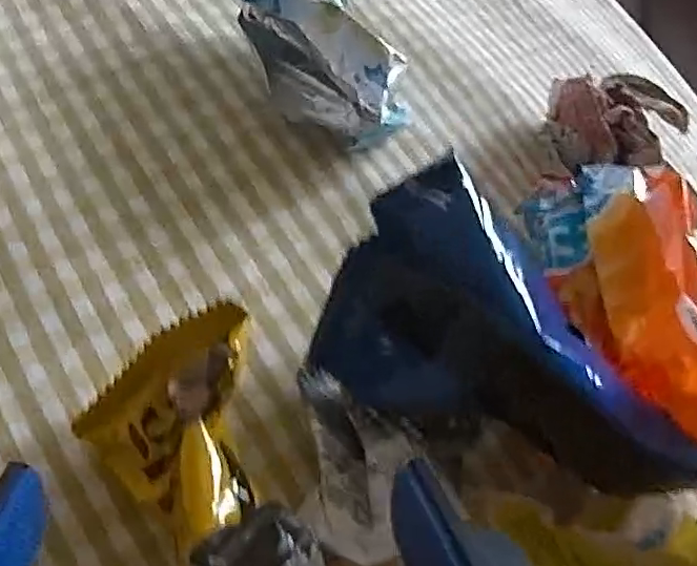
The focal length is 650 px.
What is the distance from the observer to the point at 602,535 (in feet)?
0.486

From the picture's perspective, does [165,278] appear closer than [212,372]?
No

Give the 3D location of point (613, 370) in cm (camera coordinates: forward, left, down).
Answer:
(14.8, -6.5, 2.0)

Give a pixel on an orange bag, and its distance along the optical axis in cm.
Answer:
(665, 320), 15.7 cm

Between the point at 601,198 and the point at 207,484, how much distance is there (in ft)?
0.460

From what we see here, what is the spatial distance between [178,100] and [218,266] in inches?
2.62

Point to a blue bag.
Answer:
(447,320)

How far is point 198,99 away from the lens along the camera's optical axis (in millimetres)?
217

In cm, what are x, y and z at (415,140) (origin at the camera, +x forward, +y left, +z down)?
(25.0, -2.7, -5.6)

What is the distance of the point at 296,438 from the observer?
0.174 m

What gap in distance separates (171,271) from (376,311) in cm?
6.8

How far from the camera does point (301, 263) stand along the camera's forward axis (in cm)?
20.1

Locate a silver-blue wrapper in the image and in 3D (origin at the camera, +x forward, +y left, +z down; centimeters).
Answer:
(321,47), at (21.1, 0.7, -8.0)

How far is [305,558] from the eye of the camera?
12.5 cm

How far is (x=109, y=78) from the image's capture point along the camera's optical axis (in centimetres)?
20.7

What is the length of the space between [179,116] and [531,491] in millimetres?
161

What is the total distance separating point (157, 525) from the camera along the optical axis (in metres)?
0.148

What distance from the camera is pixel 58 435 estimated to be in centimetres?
14.8

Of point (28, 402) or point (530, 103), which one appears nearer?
point (28, 402)

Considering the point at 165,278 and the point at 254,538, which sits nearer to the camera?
the point at 254,538

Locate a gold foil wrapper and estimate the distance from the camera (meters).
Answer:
[189, 426], 0.132 meters
